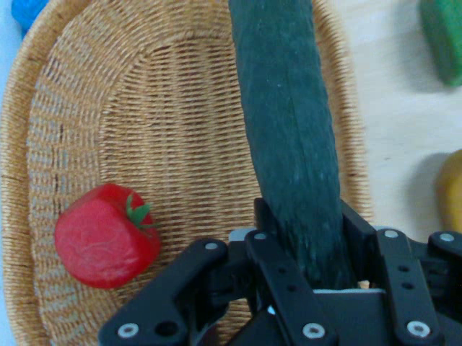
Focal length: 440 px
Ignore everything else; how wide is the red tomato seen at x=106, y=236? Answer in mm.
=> 73 mm
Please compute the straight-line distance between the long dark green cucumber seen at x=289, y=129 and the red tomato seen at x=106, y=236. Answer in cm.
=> 19.2 cm
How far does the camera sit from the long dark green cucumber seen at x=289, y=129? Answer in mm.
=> 159 mm
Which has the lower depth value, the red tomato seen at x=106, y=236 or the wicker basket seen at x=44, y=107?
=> the red tomato
